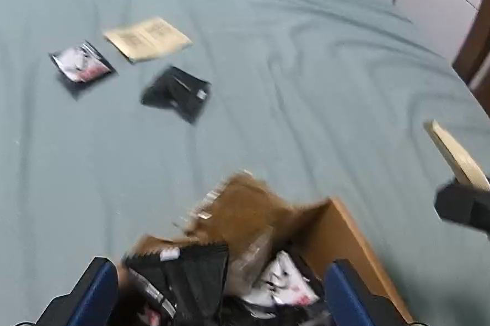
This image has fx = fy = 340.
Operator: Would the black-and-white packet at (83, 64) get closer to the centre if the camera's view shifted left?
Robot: Yes.
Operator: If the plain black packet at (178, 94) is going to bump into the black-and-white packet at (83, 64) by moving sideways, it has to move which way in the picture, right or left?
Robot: Left.
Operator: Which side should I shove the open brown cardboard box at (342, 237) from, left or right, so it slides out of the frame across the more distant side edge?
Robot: Right.
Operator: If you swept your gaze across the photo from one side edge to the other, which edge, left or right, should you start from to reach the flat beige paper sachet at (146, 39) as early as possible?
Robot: Left.
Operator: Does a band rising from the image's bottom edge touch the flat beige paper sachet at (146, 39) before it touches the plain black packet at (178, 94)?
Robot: No.
